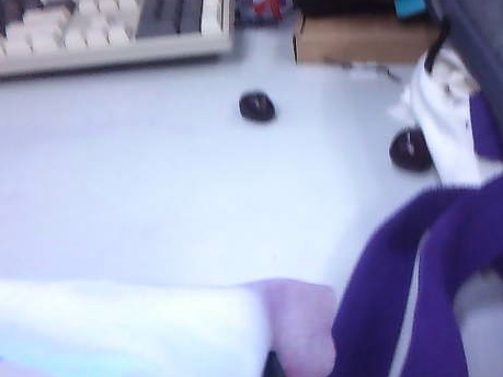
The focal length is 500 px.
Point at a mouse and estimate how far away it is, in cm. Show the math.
Pixel: (256, 106)
Edge pixels: (239, 106), (274, 106)
Span in the image = 274 − 239 = 35 px
Actual span ≈ 2.8 cm
Distance = focal length × actual span / span in the image = 500 × 2.8 / 35 = 40.0 cm
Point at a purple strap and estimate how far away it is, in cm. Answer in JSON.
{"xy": [488, 227], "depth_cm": 24.3}
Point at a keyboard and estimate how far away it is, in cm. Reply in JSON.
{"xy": [57, 21], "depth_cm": 46.2}
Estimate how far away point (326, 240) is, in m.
0.29
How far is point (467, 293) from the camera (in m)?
0.26
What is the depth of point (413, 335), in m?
0.20
